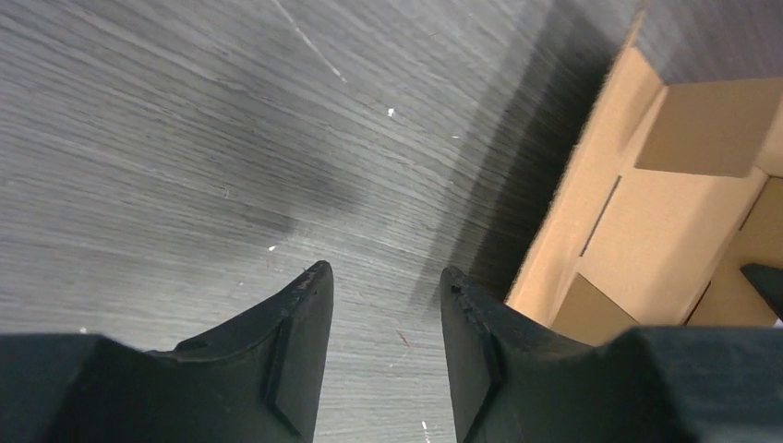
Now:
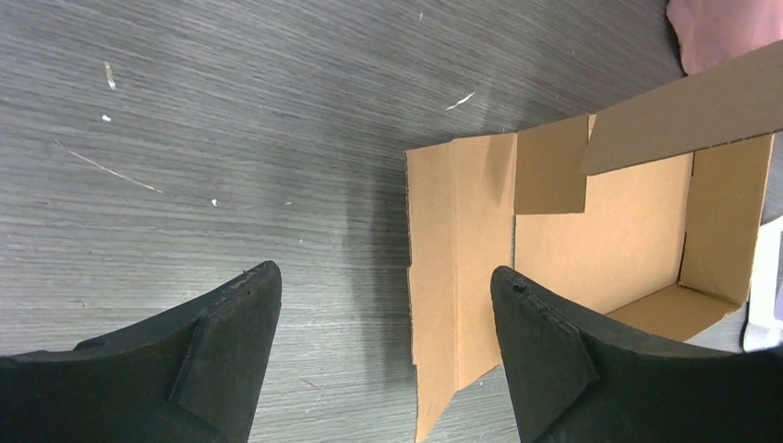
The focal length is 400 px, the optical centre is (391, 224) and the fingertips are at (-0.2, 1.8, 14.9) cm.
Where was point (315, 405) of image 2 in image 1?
[399, 361]
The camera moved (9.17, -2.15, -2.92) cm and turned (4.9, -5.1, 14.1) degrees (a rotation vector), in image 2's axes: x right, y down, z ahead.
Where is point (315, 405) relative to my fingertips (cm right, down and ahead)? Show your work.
Match in image 1: (399, 361)
Lens distortion: small
Corrected for the turn = (399, 361) rotated by (-4.9, 5.1, -14.1) degrees = (474, 391)
Disparity in x = 474 - 315 = 159 px
Pixels from centre = 474 - 391 = 83 px
Depth = (focal length * move right - pixels from centre * move ahead) / disparity = (400 * 9.17 - 83 * (-2.92)) / 159 = (3668 - (-242.36)) / 159 = 3910.36 / 159 = 24.6 cm
Right of the camera = (x - centre x) * depth / focal length = (315 - 391) * 24.6 / 400 = -4.7 cm
Down from the camera = (y - centre y) * depth / focal length = (405 - 224) * 24.6 / 400 = 11.1 cm
From the fingertips = (right, down, depth) - fingertips = (-4.7, 11.1, 24.6) - (-0.2, 1.8, 14.9) = (-4.5, 9.3, 9.7) cm
Would the fingertips close on that exact spot? no
